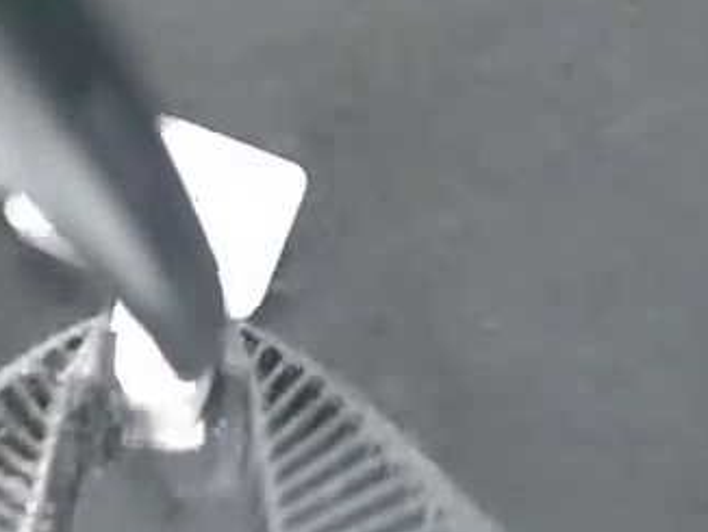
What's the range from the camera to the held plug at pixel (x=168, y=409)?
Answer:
I'd say 119 mm.
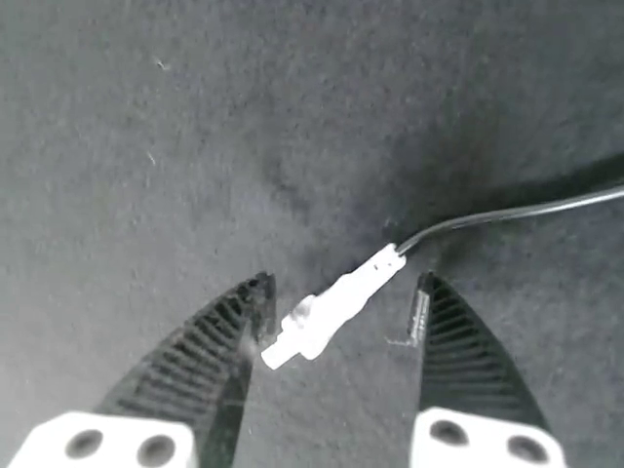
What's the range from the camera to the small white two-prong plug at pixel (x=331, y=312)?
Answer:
I'd say 132 mm.
